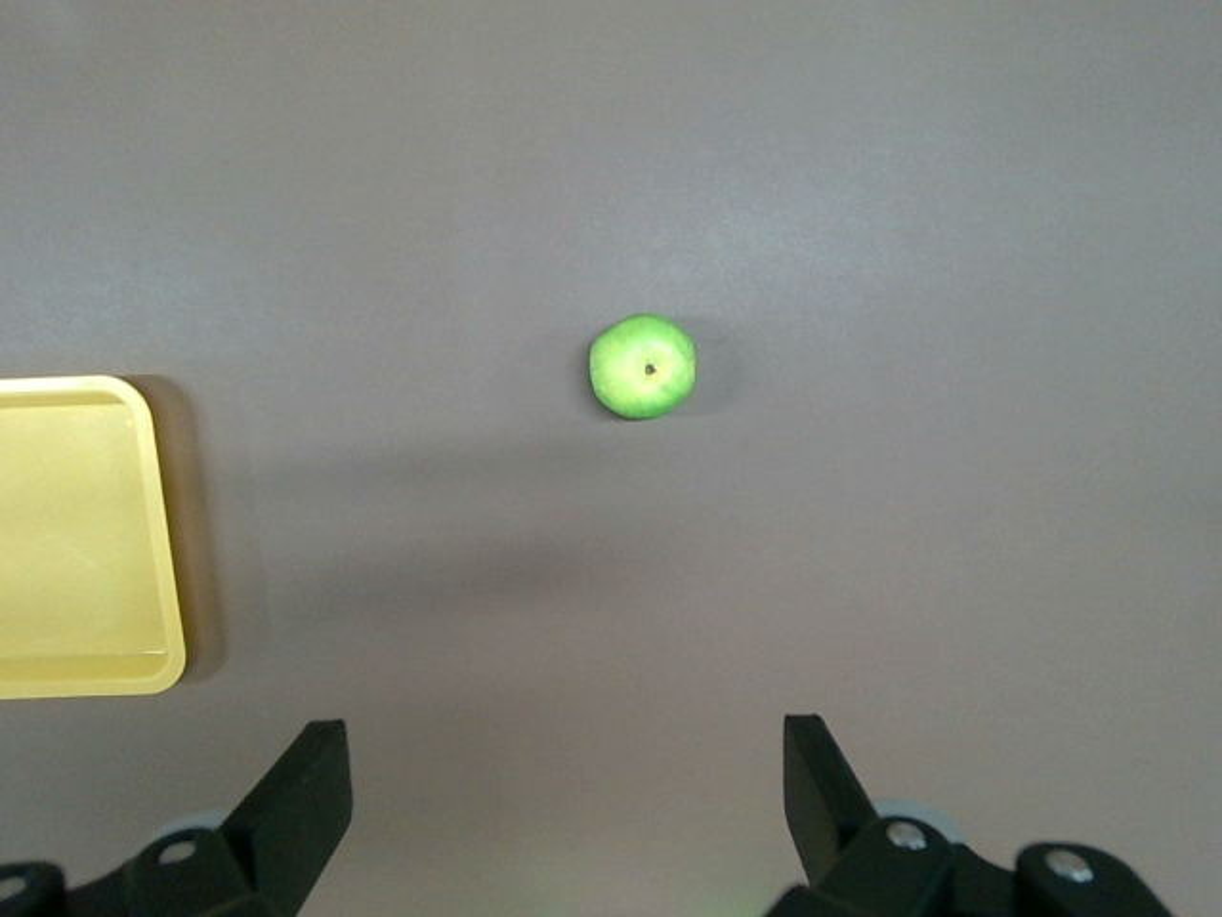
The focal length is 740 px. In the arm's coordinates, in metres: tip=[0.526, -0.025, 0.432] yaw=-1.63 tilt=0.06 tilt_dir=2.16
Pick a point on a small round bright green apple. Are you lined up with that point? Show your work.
Small round bright green apple: pixel (642, 362)
Going straight down, the gripper lands at: (623, 452)
Error right in the picture: about 0.016 m
Error up in the picture: about 0.073 m
Picture right, in the arm's axes = (cos(yaw), sin(yaw)) = (cos(-1.63), sin(-1.63)) = (-0.059, -0.998)
Picture up, in the arm's axes = (-sin(yaw), cos(yaw)) = (0.998, -0.059)
Move = error right * picture right + error up * picture up = 0.016 * (-0.059, -0.998) + 0.073 * (0.998, -0.059) = (0.072, -0.020) m
Goal = tip + move = (0.526, -0.025) + (0.072, -0.020) = (0.598, -0.045) m
Length of the move = sqrt(0.072^2 + (-0.020)^2) = 0.075 m
Lined up (within 0.02 m)? 0.075 >= 0.02, so no
